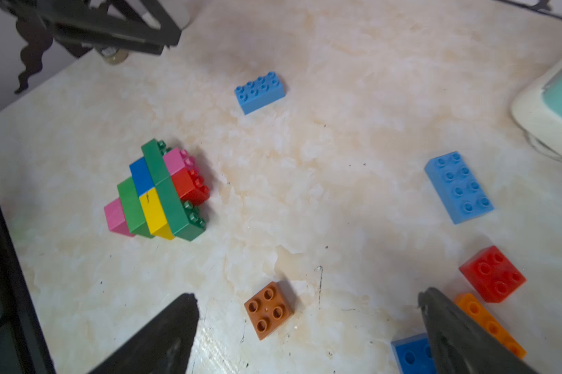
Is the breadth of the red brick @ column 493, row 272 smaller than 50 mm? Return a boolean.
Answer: true
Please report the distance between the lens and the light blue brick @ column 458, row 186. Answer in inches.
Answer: 9.1 in
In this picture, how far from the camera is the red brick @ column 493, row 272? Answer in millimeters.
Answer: 199 mm
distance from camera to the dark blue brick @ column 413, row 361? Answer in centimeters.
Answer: 18.0 cm
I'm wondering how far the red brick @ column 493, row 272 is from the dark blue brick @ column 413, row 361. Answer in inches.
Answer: 3.8 in
